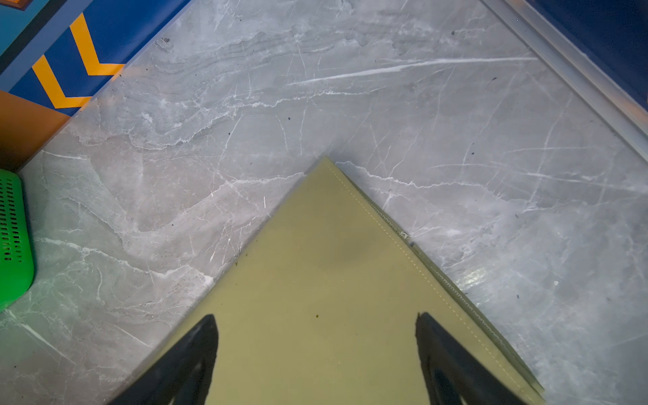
Query: So how far away from us is point x=216, y=378 in this picture? Roughly is fine. Reply in plain English.
Result: Maybe 238 mm.
Query: Need the camera-distance difference: point x=69, y=225 minus point x=432, y=343. Roughly is fine. Reply in plain English.
Result: Looks like 253 mm.
Query: What is the true 3D distance from point x=104, y=275 to point x=270, y=179? Roughly is fine. Reply in plain English.
Result: It's about 264 mm.
Query: At what distance from the camera does point x=66, y=60 appear? Roughly is fine. Reply in plain English.
Result: Point x=66, y=60 sits about 336 mm away.
Query: Please determine how far apart point x=69, y=225 and point x=432, y=343 are. Roughly is fine. Reply in plain English.
Result: Approximately 477 mm.
Query: Tell me the distance from the viewpoint to point x=555, y=205. Roughly is fine. Reply in plain English.
Result: Roughly 179 mm.
Query: Depth check: is point x=104, y=275 in front of point x=270, y=179 from the camera's point of view?
Result: No.
